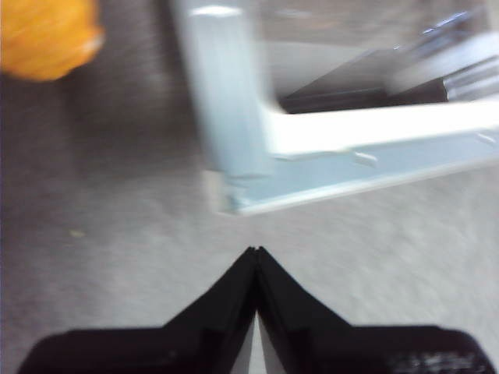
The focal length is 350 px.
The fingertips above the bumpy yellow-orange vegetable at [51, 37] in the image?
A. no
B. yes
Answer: A.
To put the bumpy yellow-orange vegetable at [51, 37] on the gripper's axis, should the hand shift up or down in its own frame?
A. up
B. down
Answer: A.
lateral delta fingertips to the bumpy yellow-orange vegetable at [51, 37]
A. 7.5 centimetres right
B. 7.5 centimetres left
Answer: B.
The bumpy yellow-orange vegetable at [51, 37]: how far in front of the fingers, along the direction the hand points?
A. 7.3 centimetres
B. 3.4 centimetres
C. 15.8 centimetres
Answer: B.
